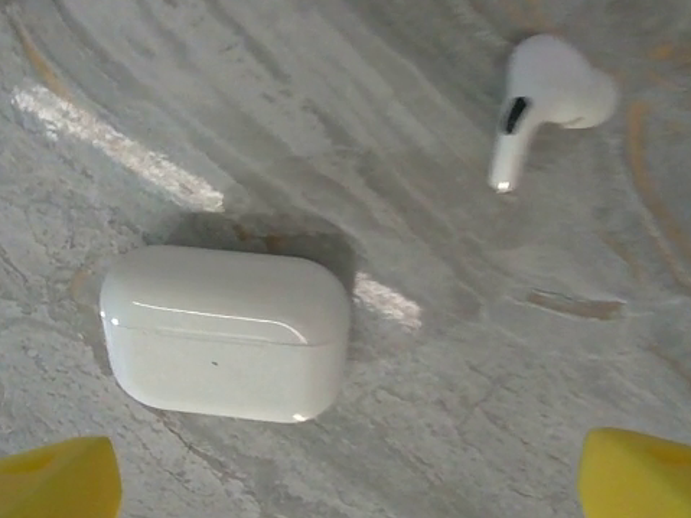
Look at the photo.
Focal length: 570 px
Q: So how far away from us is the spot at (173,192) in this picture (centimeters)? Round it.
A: 14 cm.
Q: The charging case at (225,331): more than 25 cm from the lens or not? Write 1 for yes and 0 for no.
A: 0
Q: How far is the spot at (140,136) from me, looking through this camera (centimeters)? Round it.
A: 13 cm.
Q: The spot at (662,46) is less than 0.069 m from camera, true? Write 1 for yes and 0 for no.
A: 0
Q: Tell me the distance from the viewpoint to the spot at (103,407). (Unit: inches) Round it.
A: 7 in.
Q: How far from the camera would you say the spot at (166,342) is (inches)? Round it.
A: 5 in.
